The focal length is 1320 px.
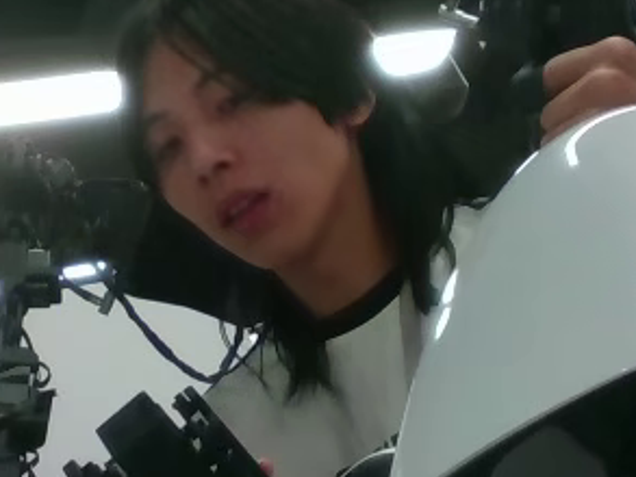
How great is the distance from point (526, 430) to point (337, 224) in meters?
0.673

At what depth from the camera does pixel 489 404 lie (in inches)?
12.11

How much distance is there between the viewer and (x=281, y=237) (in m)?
0.948

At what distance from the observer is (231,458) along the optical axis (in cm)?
77.5

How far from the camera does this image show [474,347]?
0.329 metres

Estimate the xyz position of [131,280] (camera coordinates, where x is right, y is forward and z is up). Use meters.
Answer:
(-0.167, 1.175, -0.038)

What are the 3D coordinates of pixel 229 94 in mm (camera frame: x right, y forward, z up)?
(-61, 912, 99)

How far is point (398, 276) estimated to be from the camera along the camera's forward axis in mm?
988

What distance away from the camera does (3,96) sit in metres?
3.835

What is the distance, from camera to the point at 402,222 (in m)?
0.976

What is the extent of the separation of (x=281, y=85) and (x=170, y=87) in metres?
0.078

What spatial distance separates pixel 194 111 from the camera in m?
0.921

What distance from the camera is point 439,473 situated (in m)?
0.321

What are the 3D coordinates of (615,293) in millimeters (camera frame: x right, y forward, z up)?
(63, 282, -12)
